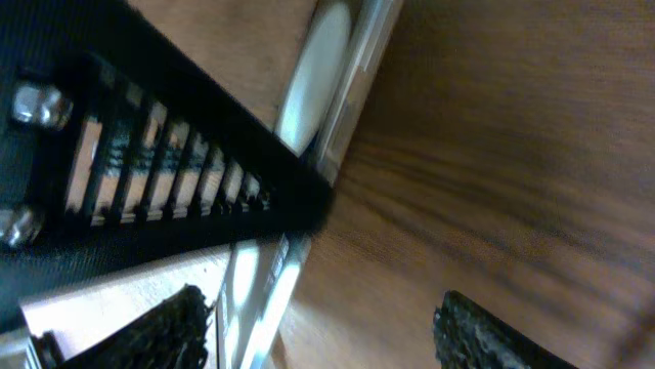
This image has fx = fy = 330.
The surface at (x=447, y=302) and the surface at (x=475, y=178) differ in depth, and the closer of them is the surface at (x=447, y=302).
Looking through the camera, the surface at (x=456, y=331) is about 8.2 cm away.
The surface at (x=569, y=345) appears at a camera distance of 9.7 cm.
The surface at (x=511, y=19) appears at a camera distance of 10.7 cm.
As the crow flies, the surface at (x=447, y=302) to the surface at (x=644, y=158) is 6.5 cm.
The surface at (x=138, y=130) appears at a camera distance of 6.6 cm.
